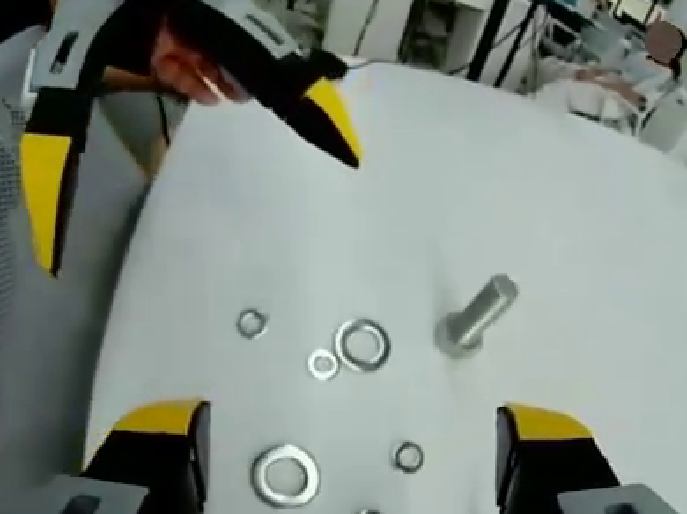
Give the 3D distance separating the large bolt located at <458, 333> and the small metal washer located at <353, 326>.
Approximately 2.6 inches
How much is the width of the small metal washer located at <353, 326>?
Approximately 1.4 inches
